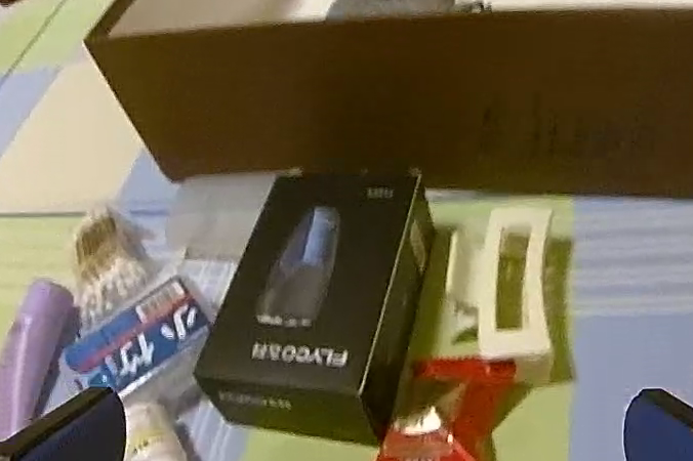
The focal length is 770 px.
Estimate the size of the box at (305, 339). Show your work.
Actual size ≈ 12.9 cm
Edges: (285, 430), (343, 175)
Size in the image = √((343 − 285)² + (430 − 175)²) = 262 px
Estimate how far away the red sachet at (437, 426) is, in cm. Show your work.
Actual size ≈ 3.8 cm
Edges: (395, 414), (484, 440)
Size in the image = √((484 − 395)² + (440 − 414)²) = 93 px
Distance from the camera = focal length × actual size ÷ size in the image = 770 × 3.8 ÷ 93 = 31.5 cm
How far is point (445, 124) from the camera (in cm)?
38.0
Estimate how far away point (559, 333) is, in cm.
34.5
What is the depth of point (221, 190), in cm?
43.9
